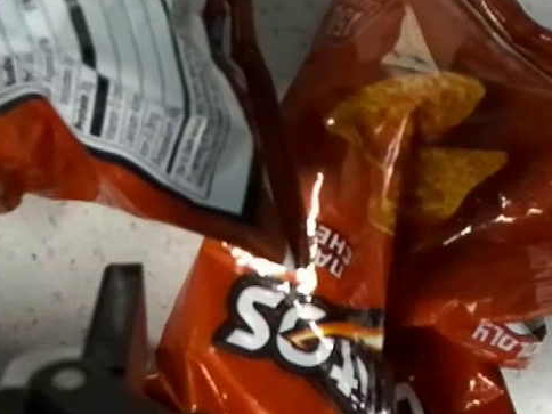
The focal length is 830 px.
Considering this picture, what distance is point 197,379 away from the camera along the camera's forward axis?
212 millimetres

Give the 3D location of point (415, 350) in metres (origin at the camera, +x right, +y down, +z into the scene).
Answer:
(0.034, 0.036, 0.210)

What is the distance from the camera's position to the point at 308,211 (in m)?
0.200

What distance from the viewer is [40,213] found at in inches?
8.55

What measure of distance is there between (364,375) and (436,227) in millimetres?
39

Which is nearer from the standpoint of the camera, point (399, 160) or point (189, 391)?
point (399, 160)

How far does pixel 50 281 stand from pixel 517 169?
0.123 meters

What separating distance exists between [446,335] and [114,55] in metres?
0.111

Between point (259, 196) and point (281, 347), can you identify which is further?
point (281, 347)

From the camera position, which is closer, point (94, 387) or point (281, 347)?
point (94, 387)

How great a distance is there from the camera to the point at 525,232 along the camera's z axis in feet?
0.640

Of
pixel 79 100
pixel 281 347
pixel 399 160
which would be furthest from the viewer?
pixel 281 347

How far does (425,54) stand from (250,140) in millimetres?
49

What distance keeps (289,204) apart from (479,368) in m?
0.073

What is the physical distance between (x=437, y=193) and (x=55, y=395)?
11.6 cm

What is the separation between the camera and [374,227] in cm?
18.3

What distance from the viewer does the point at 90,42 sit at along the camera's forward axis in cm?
14.2

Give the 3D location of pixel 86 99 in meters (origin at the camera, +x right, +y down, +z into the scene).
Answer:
(-0.035, -0.020, 0.152)

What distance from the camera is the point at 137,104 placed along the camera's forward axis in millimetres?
152

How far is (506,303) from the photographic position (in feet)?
0.603

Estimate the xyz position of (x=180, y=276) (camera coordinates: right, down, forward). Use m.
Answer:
(-0.027, 0.019, 0.231)

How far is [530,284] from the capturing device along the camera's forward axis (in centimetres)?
18.6

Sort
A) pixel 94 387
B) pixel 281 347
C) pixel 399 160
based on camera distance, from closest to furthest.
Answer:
pixel 94 387 < pixel 399 160 < pixel 281 347
